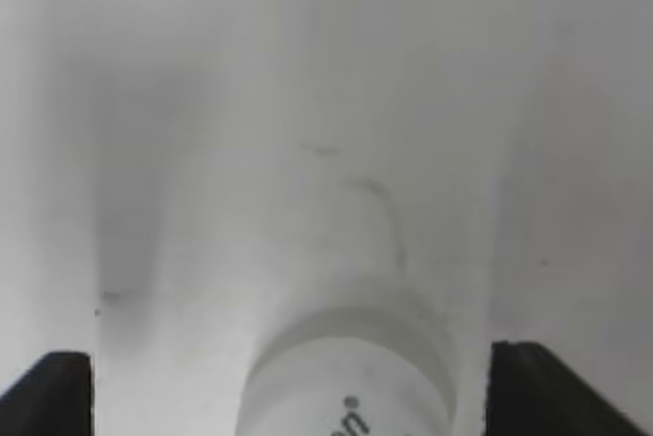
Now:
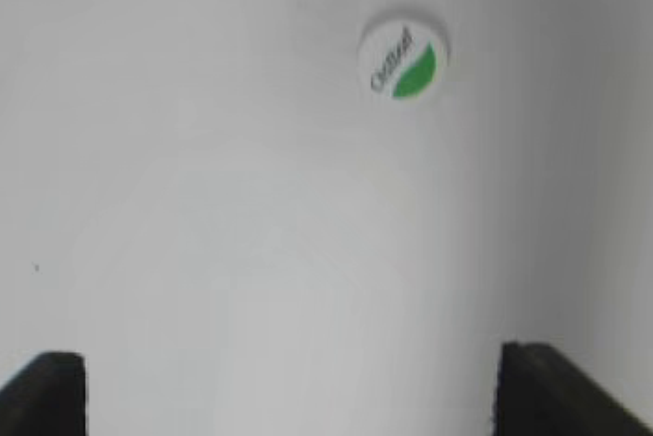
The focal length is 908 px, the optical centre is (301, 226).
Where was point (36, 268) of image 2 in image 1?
out of view
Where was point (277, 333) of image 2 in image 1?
out of view
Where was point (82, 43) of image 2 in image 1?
out of view
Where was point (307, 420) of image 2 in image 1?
out of view
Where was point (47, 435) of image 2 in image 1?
on the gripper
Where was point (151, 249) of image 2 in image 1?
out of view
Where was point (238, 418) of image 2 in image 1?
out of view
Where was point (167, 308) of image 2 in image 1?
out of view
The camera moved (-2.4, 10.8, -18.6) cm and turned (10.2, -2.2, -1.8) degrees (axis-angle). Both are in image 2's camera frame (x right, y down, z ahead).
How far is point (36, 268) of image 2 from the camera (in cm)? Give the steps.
Same point in image 1: out of view, so can't triangulate
Depth by eye ≈ 34.2 cm
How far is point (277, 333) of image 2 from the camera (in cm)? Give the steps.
Same point in image 1: out of view, so can't triangulate
Depth by eye ≈ 33.7 cm
